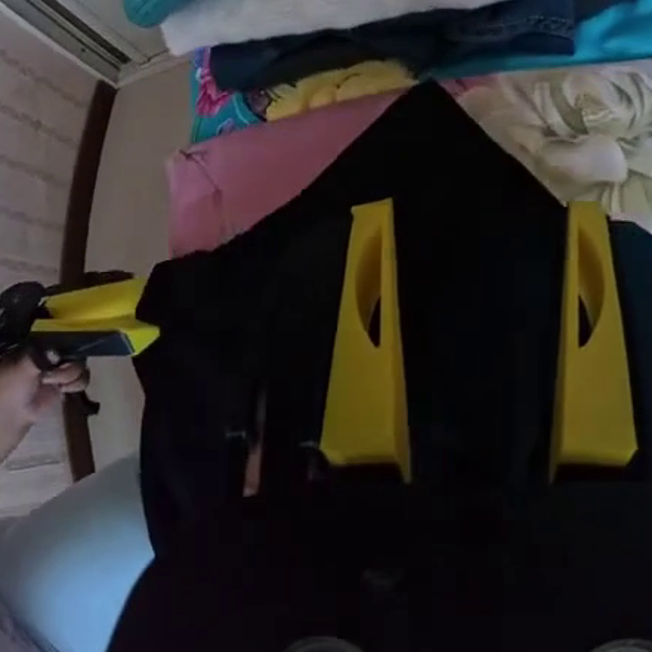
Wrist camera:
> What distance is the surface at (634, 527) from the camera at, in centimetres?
It's about 4.3 centimetres away.
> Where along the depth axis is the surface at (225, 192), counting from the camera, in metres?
0.458 metres.
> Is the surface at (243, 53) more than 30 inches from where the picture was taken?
No
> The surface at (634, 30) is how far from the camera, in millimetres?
The camera is 261 millimetres from the surface at (634, 30).
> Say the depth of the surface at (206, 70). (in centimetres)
48.8 centimetres, roughly.
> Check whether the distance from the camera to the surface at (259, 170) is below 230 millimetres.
No
